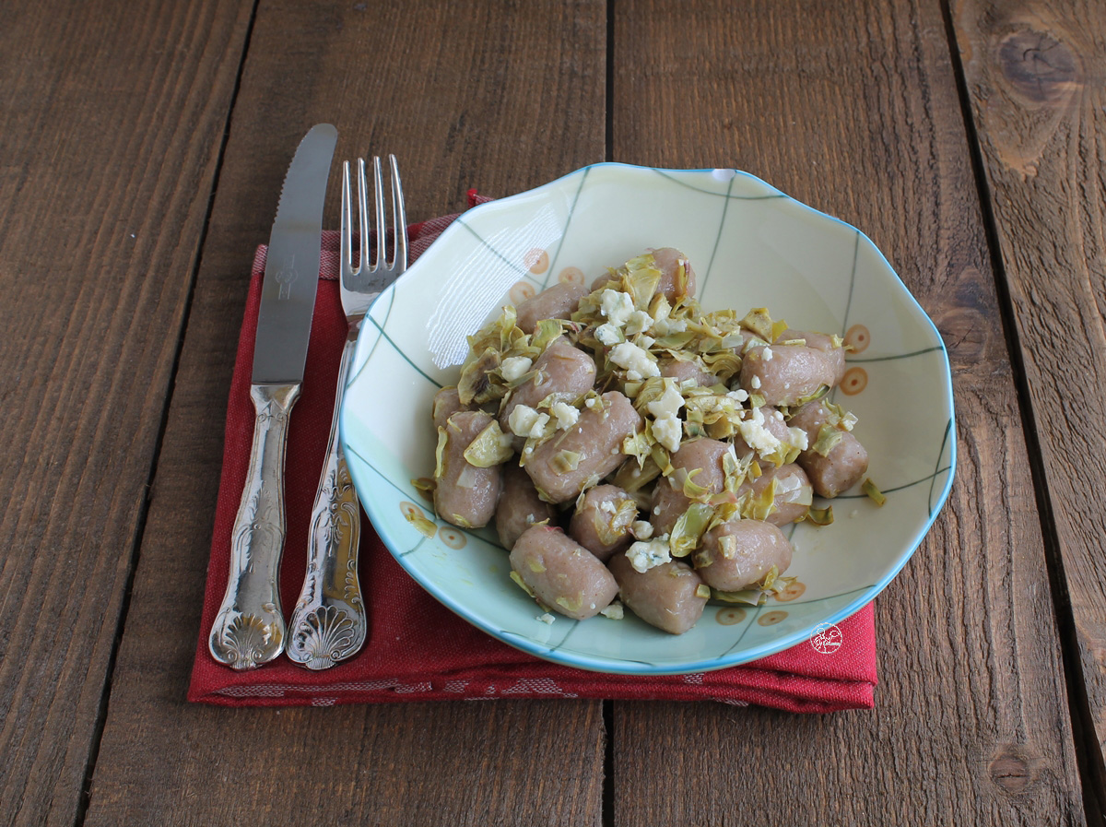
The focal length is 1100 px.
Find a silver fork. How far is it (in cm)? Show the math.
Pixel: (335, 495)
Opposite edges: (317, 667), (380, 159)
Apparent size = √((380 - 317)² + (667 - 159)²) = 512 px
Real size ≈ 18.1 cm
Distance = focal length · real size / apparent size = 1100 · 18.1 / 512 = 38.9 cm
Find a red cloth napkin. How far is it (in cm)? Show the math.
Pixel: (415, 616)
Opposite edges: (221, 489), (868, 704)
Apparent size = √((868 - 221)² + (704 - 489)²) = 682 px
Real size ≈ 23.4 cm
Distance = focal length · real size / apparent size = 1100 · 23.4 / 682 = 37.7 cm
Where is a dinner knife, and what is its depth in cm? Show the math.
Pixel: (275, 403)
Opposite edges: (239, 667), (319, 124)
Apparent size = √((319 - 239)² + (667 - 124)²) = 549 px
Real size ≈ 21.1 cm
Distance = focal length · real size / apparent size = 1100 · 21.1 / 549 = 42.3 cm
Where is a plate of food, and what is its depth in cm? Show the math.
Pixel: (651, 420)
Opposite edges: (341, 411), (951, 425)
Apparent size = √((951 - 341)² + (425 - 411)²) = 610 px
Real size ≈ 21.0 cm
Distance = focal length · real size / apparent size = 1100 · 21.0 / 610 = 37.9 cm
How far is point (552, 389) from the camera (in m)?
0.37
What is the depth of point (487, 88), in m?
0.55
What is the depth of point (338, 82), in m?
0.55
